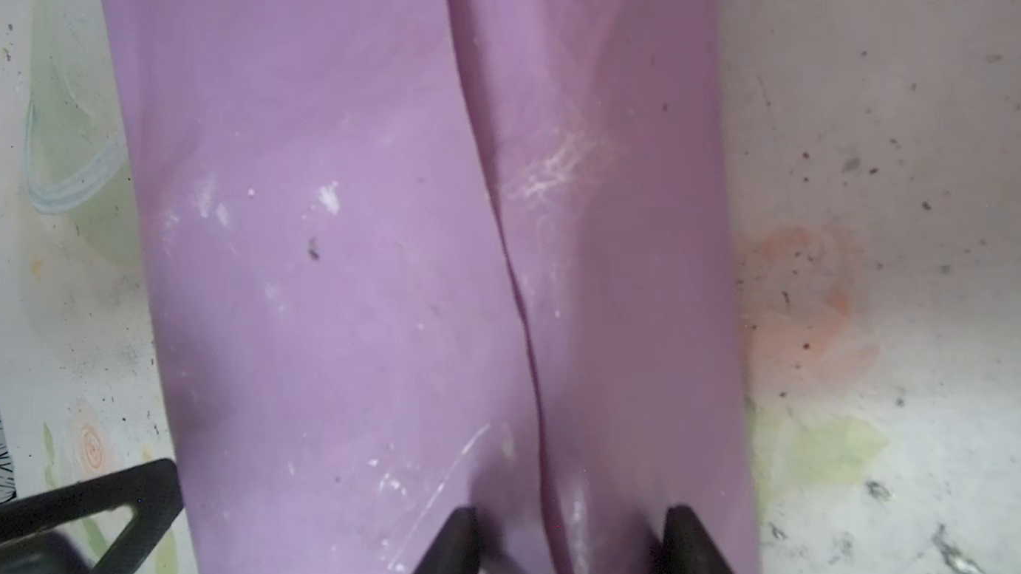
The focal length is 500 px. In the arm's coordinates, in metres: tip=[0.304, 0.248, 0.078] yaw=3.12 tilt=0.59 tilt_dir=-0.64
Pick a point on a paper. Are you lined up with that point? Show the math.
Paper: pixel (424, 148)
Going straight down, the gripper lands at: (565, 536)
Offset right in the image: about -0.021 m
Offset up in the image: about 0.068 m
Image right, in the arm's axes = (cos(yaw), sin(yaw)) = (cos(3.12), sin(3.12)) = (-1.000, 0.022)
Image up, in the arm's axes = (-sin(yaw), cos(yaw)) = (-0.022, -1.000)
Move = offset right * image right + offset up * image up = -0.021 * (-1.000, 0.022) + 0.068 * (-0.022, -1.000) = (0.020, -0.068) m
New position = tip + move = (0.304, 0.248) + (0.020, -0.068) = (0.324, 0.180) m
Length of the move = sqrt(0.020^2 + (-0.068)^2) = 0.071 m
Lined up (within 0.02 m)? 0.071 >= 0.02, so no
